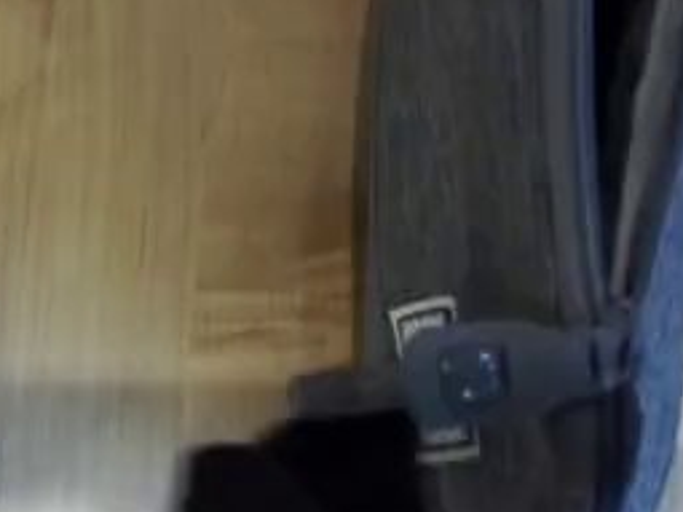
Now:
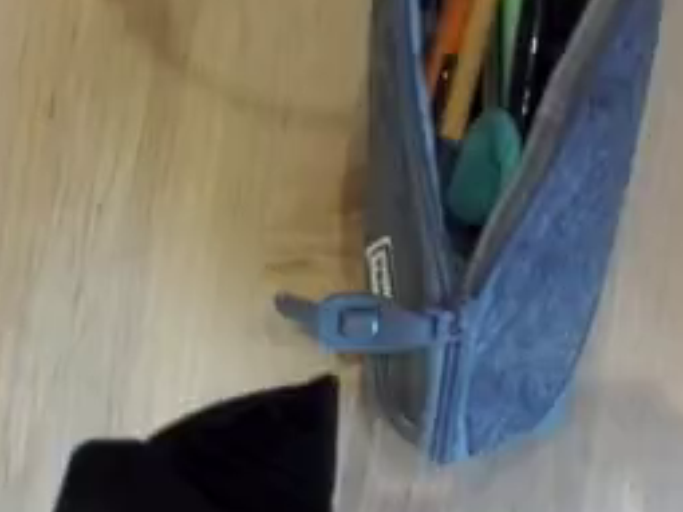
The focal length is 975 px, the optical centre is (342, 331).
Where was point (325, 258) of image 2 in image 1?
[288, 325]
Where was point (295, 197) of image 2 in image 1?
[232, 235]
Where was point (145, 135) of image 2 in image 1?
out of view
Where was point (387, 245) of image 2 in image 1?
[449, 309]
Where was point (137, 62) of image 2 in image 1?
out of view
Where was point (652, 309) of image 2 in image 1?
out of view
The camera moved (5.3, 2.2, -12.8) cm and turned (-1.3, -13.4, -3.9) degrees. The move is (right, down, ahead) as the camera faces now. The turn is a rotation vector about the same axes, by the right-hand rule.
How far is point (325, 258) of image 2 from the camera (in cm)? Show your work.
In image 1: (288, 325)
Lens distortion: small
Corrected for the turn = (288, 325) rotated by (1.3, 13.4, 3.9) degrees = (519, 307)
Disparity in x = 519 − 325 = 194 px
Pixels from centre = 519 − 342 = 177 px
Depth = (focal length × move right − pixels from centre × move ahead) / disparity = (975 × 5.3 − 177 × (-12.8)) / 194 = (5167.5 − (-2265.6)) / 194 = 7433.1 / 194 = 38.3 cm
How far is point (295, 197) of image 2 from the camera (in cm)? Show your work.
In image 1: (232, 235)
Lens distortion: small
Corrected for the turn = (232, 235) rotated by (1.3, 13.4, 3.9) degrees = (469, 213)
Disparity in x = 469 − 295 = 174 px
Pixels from centre = 469 − 342 = 127 px
Depth = (focal length × move right − pixels from centre × move ahead) / disparity = (975 × 5.3 − 127 × (-12.8)) / 174 = (5167.5 − (-1625.6)) / 174 = 6793.1 / 174 = 39.0 cm
